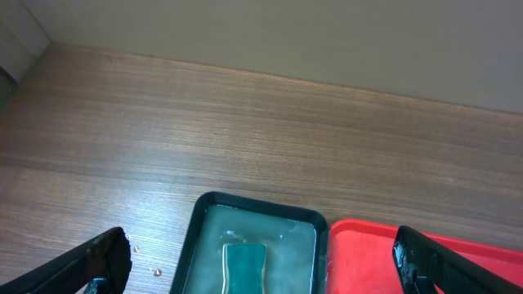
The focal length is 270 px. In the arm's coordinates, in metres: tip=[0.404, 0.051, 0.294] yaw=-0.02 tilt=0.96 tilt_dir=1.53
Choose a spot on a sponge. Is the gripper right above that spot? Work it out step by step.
Sponge: pixel (248, 265)
Going straight down, the gripper lands at: (254, 278)
Error right in the image ≈ -0.008 m
Error up in the image ≈ 0.015 m
Image right, in the arm's axes = (cos(yaw), sin(yaw)) = (cos(-0.02), sin(-0.02)) = (1.000, -0.020)
Image up, in the arm's axes = (-sin(yaw), cos(yaw)) = (0.020, 1.000)
Move = error right × image right + error up × image up = -0.008 × (1.000, -0.020) + 0.015 × (0.020, 1.000) = (-0.008, 0.015) m
Goal = tip + move = (0.404, 0.051) + (-0.008, 0.015) = (0.396, 0.066) m
Distance to move = √((-0.008)² + 0.015²) = 0.017 m
Lined up (within 0.02 m)? 0.017 < 0.02, so yes
